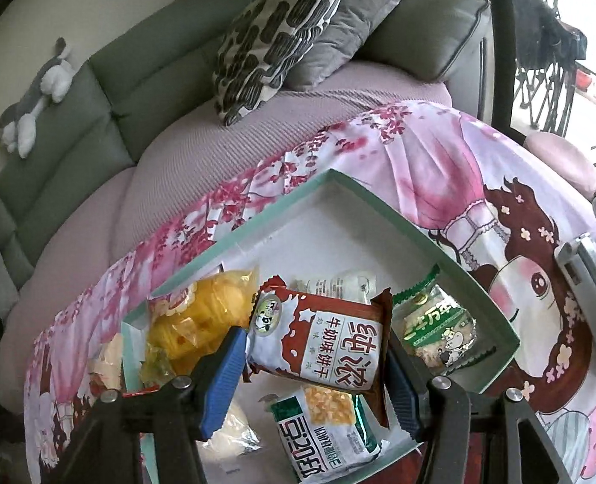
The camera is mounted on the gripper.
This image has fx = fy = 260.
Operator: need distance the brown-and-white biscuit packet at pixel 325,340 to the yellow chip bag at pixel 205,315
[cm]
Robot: 10 cm
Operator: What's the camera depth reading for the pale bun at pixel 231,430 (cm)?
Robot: 13 cm
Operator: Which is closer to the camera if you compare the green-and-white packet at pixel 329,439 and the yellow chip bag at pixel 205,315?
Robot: The green-and-white packet
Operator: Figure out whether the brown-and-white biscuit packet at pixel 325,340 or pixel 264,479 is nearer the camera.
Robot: The brown-and-white biscuit packet at pixel 325,340
